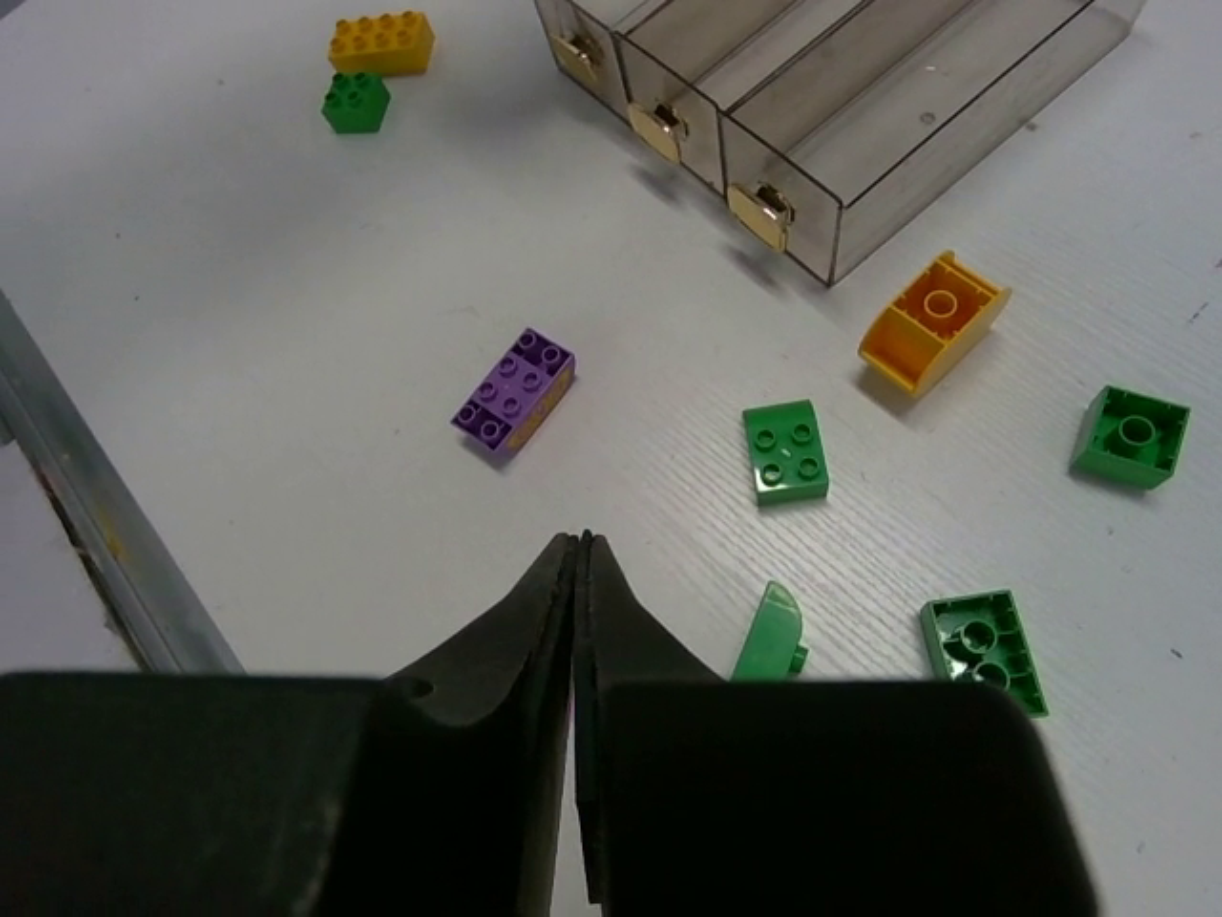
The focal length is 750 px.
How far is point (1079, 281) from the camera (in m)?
0.351
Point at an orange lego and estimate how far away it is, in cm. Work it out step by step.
Position in the image: (948, 306)
Endpoints: (884, 373), (980, 277)
Span in the image = √((980 - 884)² + (373 - 277)²) = 136 px
Real span ≈ 5.7 cm
Depth = focal length × real span / span in the image = 750 × 5.7 / 136 = 31.4 cm
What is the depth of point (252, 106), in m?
0.516
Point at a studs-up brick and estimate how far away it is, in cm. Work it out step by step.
Position in the image: (392, 42)
Endpoints: (331, 43), (432, 43)
Span in the image = 432 - 331 = 101 px
Real span ≈ 6.6 cm
Depth = focal length × real span / span in the image = 750 × 6.6 / 101 = 49.0 cm
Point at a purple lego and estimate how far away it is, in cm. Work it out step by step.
Position in the image: (527, 383)
Endpoints: (479, 443), (556, 346)
Span in the image = √((556 - 479)² + (443 - 346)²) = 124 px
Real span ≈ 6.2 cm
Depth = focal length × real span / span in the image = 750 × 6.2 / 124 = 37.5 cm
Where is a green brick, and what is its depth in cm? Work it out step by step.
Position in the image: (783, 430)
Endpoints: (779, 406), (794, 498)
Span in the image = √((794 - 779)² + (498 - 406)²) = 93 px
Real span ≈ 4.3 cm
Depth = focal length × real span / span in the image = 750 × 4.3 / 93 = 34.7 cm
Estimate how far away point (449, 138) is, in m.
0.466
